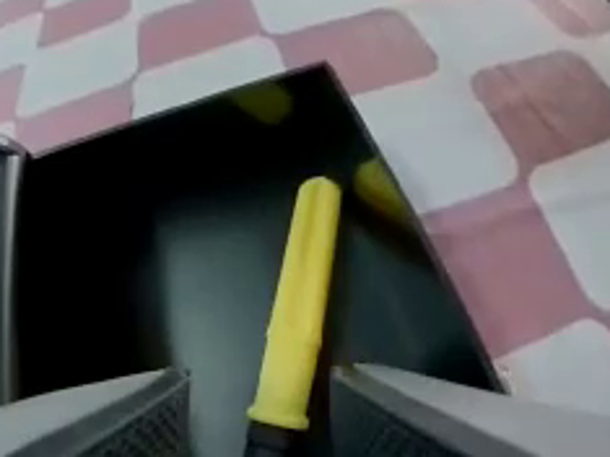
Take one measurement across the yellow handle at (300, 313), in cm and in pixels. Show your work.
True size ≈ 9.2 cm
Edges: (277, 424), (329, 183)
Size in pixels = √((329 − 277)² + (424 − 183)²) = 247 px
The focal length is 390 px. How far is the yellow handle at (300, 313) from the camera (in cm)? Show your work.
Depth = focal length × true size ÷ size in pixels = 390 × 9.2 ÷ 247 = 14.5 cm
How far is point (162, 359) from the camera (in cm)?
15.4
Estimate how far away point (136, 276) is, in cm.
17.3
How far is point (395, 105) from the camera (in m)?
0.202
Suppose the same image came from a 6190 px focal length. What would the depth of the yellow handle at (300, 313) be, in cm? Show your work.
Depth = focal length × true size ÷ size in pixels = 6190 × 9.2 ÷ 247 = 230.6 cm
